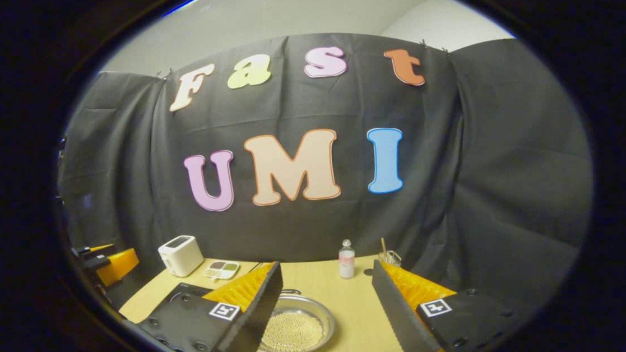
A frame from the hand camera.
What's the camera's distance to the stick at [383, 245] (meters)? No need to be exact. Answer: 0.62 meters.
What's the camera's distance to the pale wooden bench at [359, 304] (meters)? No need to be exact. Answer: 0.42 meters.
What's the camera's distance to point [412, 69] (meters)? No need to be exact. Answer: 0.67 meters.
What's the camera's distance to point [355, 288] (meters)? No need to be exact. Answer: 0.51 meters.
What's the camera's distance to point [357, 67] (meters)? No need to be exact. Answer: 0.68 meters.
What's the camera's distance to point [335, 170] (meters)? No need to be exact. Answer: 0.72 meters.
